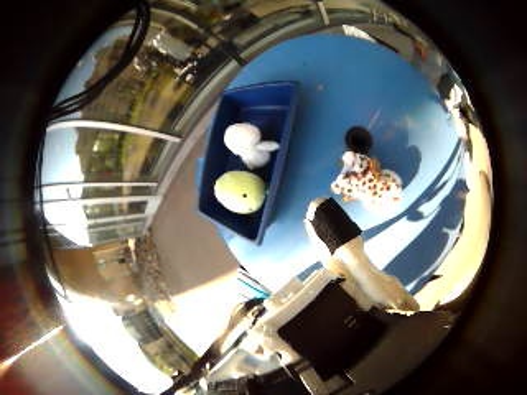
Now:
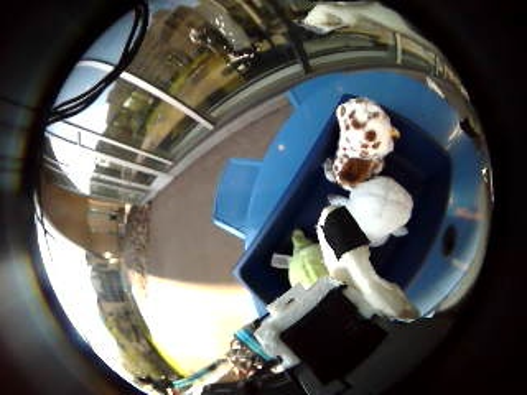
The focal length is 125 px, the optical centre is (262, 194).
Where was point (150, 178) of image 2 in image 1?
[142, 205]
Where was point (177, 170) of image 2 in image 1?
[163, 189]
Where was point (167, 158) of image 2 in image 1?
[151, 181]
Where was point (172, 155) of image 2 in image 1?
[154, 177]
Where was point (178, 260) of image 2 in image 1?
[192, 267]
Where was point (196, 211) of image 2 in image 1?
[191, 216]
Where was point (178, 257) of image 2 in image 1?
[190, 264]
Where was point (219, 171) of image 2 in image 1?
[198, 175]
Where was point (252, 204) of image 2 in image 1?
hidden
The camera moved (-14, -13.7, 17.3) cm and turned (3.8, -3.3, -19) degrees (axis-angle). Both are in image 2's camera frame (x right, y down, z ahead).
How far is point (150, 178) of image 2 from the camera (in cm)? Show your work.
Match in image 1: (142, 205)
Lens distortion: too large to triangulate
Depth ≈ 224.7 cm
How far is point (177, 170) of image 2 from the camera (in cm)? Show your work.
Match in image 1: (163, 189)
Lens distortion: too large to triangulate
Depth ≈ 198.6 cm
